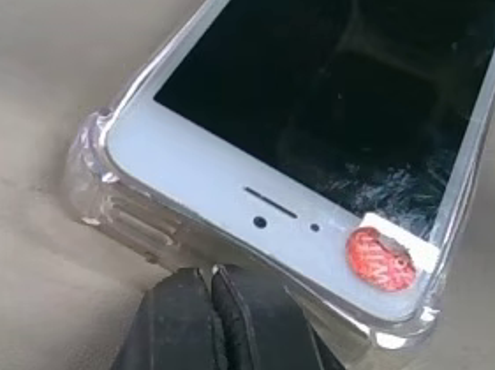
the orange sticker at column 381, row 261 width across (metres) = 0.012
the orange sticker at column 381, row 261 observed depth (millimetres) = 108
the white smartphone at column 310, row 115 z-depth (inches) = 4.8
